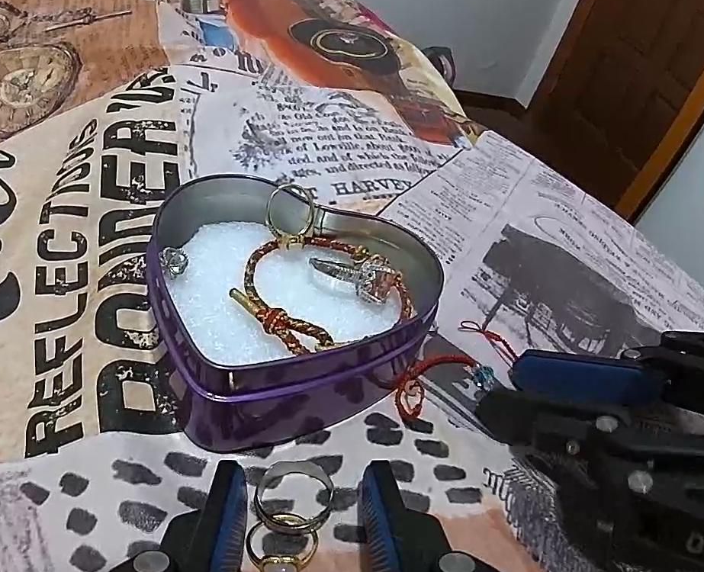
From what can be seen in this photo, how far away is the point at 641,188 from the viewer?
1063 mm

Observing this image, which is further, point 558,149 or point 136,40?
point 558,149

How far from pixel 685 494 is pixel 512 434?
0.217 feet

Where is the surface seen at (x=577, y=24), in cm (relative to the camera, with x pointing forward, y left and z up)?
(167.3, -101.3, 119.5)

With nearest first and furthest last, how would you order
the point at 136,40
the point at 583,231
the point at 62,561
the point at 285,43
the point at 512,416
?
the point at 62,561
the point at 512,416
the point at 583,231
the point at 136,40
the point at 285,43

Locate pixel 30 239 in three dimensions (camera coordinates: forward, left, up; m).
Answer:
(0.167, 0.136, 0.025)

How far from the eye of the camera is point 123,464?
0.347 ft

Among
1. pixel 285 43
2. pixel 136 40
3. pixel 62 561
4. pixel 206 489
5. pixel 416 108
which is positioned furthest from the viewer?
pixel 285 43

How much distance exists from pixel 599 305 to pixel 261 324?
17.9 cm

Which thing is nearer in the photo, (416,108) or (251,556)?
(251,556)

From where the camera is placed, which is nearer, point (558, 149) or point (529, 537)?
point (529, 537)

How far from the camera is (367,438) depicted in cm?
13.4

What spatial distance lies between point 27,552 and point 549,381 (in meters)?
0.179

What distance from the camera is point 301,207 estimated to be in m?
0.178

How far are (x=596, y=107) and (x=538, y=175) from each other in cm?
180.9

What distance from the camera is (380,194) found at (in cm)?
24.7

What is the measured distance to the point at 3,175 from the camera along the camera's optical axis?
0.217 meters

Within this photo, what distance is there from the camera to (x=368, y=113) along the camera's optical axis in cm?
31.3

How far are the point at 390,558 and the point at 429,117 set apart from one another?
32.5 centimetres

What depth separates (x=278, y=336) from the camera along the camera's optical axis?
13.2cm

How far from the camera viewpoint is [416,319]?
0.141m

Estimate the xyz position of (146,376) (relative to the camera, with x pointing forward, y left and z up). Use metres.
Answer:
(0.131, 0.063, -0.026)

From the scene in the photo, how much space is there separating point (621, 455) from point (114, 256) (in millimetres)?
189
